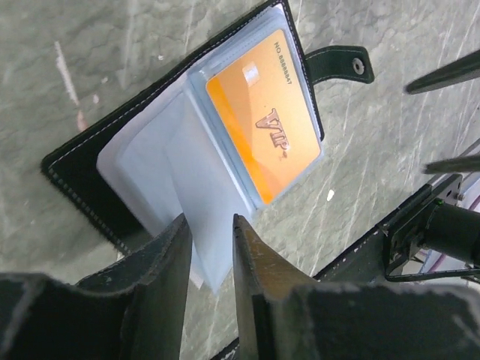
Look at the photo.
Q: Let me know the depth of the card holder at (68, 166).
A: About 136 mm.
Q: What's the distance from the claw tips to the gold credit card at (253, 90)?
A: About 71 mm.
Q: How far does the card holder at (68, 166) sit to either side of the jaws?
A: Left 60 mm.
